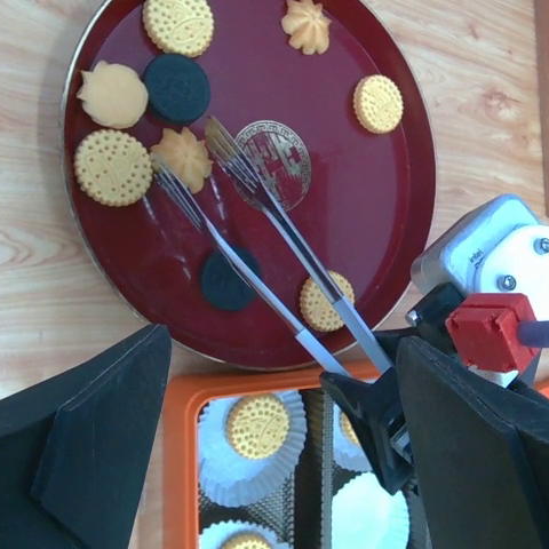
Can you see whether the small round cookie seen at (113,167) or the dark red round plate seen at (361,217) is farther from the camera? dark red round plate
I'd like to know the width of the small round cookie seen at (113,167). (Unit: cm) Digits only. 4.6
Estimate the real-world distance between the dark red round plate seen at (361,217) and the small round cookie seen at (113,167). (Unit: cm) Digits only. 20.7
